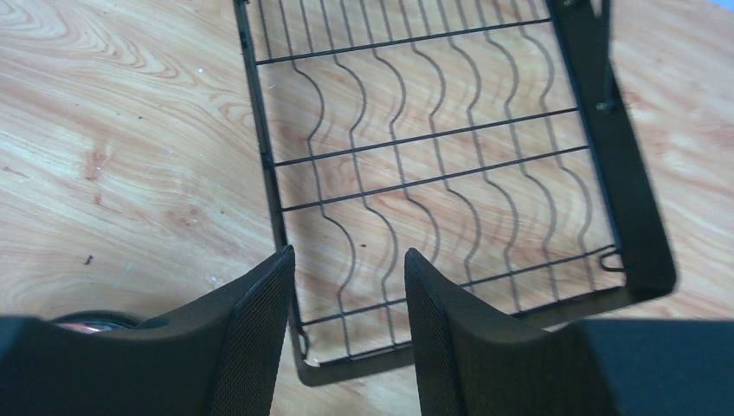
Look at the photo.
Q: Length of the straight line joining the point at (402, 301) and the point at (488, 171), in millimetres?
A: approx. 143 millimetres
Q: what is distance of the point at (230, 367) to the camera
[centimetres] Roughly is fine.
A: approx. 8 centimetres
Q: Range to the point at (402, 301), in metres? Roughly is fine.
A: approx. 0.32 metres
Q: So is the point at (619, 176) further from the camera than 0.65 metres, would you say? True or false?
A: false
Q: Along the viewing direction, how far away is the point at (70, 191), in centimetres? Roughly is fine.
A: approx. 30 centimetres
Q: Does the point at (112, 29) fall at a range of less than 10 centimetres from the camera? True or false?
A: false
